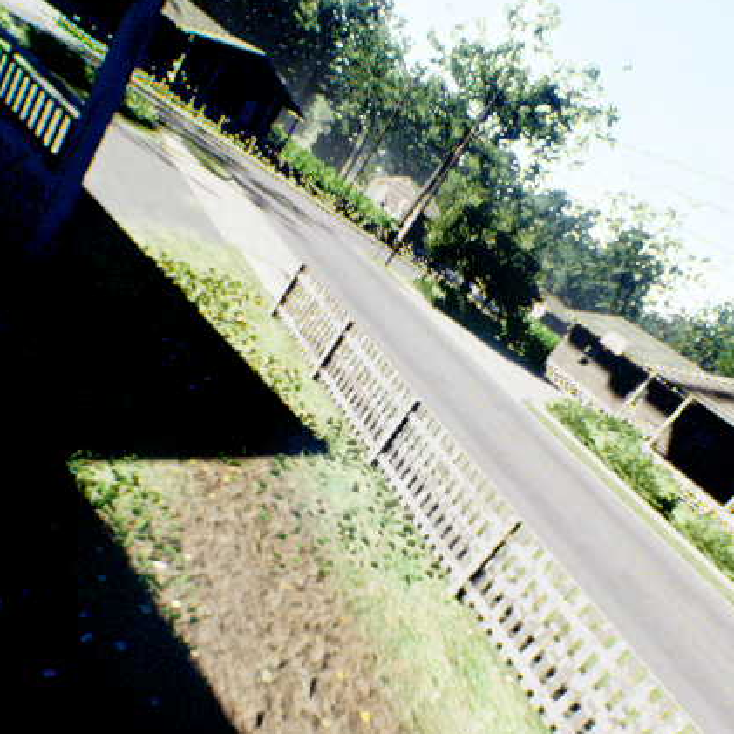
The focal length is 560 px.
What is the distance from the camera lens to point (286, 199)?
110 ft

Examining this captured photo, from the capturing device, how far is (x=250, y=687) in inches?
155

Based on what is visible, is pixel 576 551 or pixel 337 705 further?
pixel 576 551

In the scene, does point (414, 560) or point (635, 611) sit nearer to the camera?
point (414, 560)

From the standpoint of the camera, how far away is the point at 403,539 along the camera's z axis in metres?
7.11

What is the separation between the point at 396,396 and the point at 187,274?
5.22 m

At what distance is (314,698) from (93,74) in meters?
24.9

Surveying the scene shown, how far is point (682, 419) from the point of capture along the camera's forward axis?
32.5 metres

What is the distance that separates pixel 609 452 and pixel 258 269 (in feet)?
50.5

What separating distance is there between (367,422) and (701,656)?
25.9 ft

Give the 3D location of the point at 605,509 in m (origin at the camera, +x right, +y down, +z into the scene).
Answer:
(6.98, 4.18, 15.43)

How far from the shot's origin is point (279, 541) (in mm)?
5630

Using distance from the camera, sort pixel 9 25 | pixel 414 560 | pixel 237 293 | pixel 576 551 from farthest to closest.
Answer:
pixel 9 25 → pixel 237 293 → pixel 576 551 → pixel 414 560

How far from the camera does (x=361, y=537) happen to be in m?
6.51

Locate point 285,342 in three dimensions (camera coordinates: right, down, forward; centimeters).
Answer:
(-157, -43, 1123)

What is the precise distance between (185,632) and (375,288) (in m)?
21.8

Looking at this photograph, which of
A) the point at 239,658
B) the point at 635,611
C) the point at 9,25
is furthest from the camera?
the point at 9,25

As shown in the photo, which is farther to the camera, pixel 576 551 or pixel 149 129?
pixel 149 129

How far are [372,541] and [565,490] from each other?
960 centimetres

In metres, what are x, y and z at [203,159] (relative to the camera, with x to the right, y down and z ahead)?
(-6.90, -8.75, 25.63)

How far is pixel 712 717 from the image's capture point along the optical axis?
7.79m

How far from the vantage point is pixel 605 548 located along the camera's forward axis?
12.1 meters

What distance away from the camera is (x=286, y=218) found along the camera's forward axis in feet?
87.3
